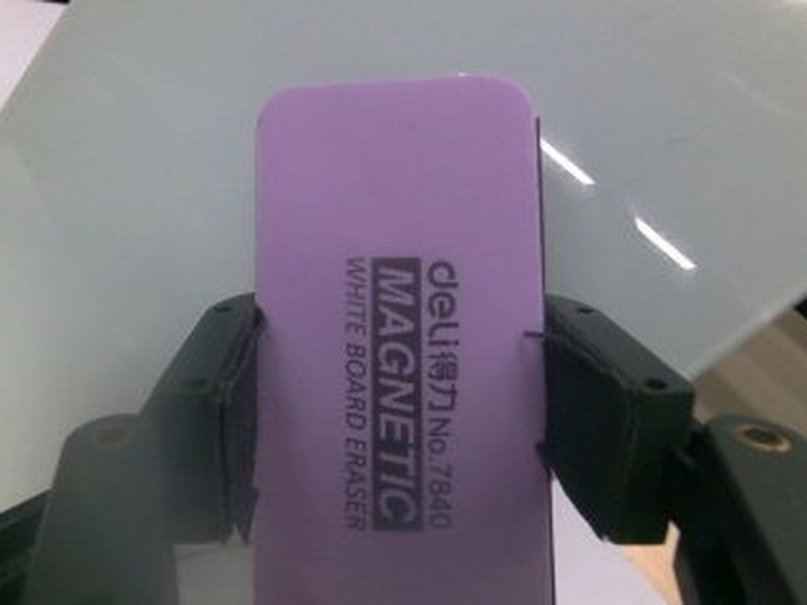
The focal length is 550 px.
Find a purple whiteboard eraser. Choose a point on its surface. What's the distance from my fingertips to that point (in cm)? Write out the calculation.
Where the fingertips would meet: at (390, 344), depth ≈ 11.2 cm
Purple whiteboard eraser: at (402, 475), depth ≈ 7.9 cm
Forward = object depth - fingertip depth = 7.9 - 11.2 = -3.3 cm
Right of the fingertips ≈ -0.1 cm
Down from the fingertips ≈ 1.7 cm
Total distance = sqrt(forward^2 + right^2 + down^2) = sqrt((-3.3)^2 + (-0.1)^2 + 1.7^2) = 3.7 cm
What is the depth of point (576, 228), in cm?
11.2
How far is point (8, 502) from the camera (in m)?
0.189
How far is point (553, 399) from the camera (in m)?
0.079
